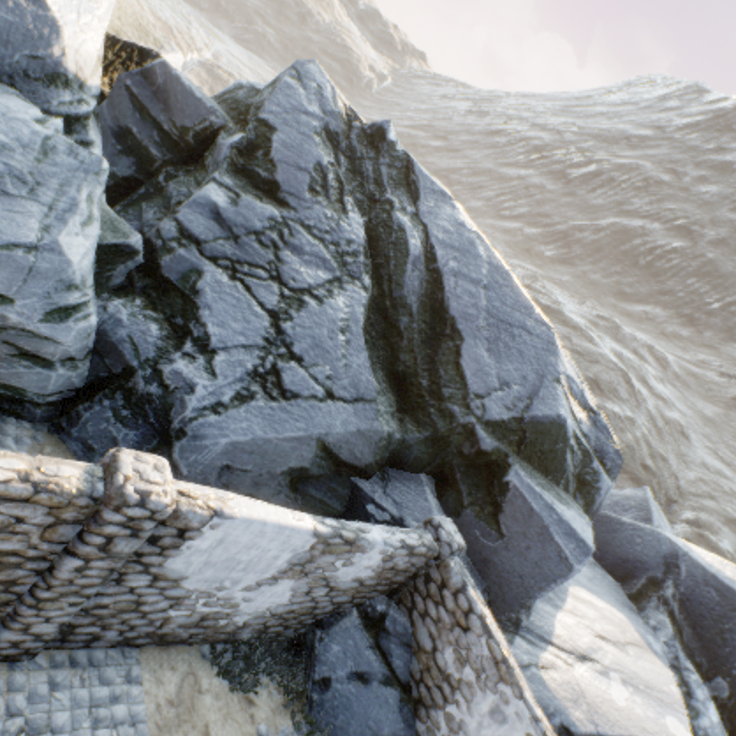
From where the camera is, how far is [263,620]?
8.98 m

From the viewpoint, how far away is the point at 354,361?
11259 mm

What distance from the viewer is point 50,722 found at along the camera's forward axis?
6.51m

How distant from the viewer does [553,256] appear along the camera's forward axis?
72.9 meters

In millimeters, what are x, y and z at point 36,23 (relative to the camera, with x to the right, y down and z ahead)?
(-6295, -6520, 10637)

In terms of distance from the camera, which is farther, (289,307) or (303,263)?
(303,263)

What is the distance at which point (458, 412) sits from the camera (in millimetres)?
12148

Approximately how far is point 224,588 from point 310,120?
11362 millimetres

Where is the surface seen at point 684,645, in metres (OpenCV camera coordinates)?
(8.27, 7.27, 14.85)

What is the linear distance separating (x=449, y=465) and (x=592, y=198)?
78.6 m

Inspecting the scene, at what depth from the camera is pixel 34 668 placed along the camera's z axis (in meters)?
6.80

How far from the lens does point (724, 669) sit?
574 inches

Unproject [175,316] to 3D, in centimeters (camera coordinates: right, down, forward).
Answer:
(-361, -97, 1047)

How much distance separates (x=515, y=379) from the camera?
13325mm

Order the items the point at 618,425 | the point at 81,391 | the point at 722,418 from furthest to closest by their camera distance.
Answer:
the point at 722,418
the point at 618,425
the point at 81,391

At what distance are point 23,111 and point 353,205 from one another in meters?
6.83

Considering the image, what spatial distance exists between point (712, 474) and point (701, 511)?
766 cm

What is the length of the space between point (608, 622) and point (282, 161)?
13305 mm

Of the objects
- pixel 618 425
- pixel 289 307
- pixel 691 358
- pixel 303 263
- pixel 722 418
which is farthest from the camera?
pixel 691 358

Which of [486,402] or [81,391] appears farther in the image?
[486,402]

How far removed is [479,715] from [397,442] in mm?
5024

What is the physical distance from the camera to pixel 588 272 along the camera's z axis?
71791mm

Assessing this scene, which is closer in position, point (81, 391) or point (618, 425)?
point (81, 391)
